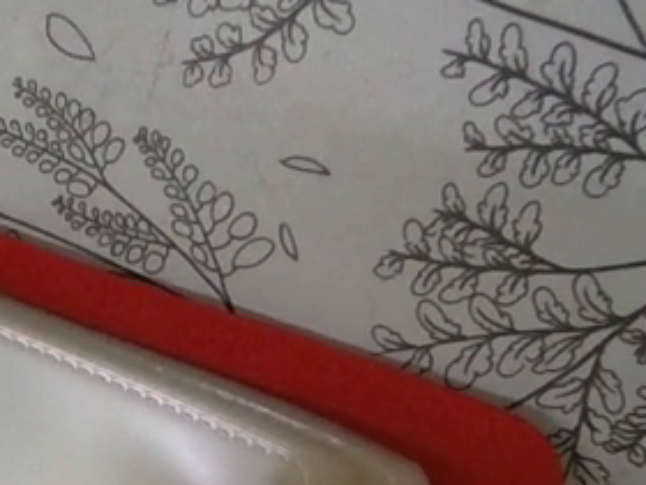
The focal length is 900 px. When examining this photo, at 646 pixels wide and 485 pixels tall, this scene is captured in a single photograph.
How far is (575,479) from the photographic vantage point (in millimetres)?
92

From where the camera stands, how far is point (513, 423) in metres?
0.09

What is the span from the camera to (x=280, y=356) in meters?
0.09

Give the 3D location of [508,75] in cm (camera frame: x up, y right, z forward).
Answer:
(1.5, 1.7, 8.6)

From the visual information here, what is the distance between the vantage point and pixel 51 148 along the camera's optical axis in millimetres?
98

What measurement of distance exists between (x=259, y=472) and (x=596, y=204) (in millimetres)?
41

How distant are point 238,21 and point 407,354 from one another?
0.04 meters

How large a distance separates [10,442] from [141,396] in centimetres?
1.8

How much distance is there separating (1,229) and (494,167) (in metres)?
0.06

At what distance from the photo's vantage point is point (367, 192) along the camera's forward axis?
91mm

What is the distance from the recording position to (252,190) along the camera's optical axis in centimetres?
9.4

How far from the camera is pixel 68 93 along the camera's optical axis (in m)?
0.10

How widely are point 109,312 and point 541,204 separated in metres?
0.04

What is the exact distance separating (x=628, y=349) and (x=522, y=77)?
0.088ft

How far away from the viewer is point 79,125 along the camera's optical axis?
0.10 meters

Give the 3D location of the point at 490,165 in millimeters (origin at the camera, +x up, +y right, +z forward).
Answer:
(7, 15, 88)

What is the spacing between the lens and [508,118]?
0.09 metres

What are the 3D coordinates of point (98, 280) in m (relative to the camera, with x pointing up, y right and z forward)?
(-0.004, -0.025, 0.097)
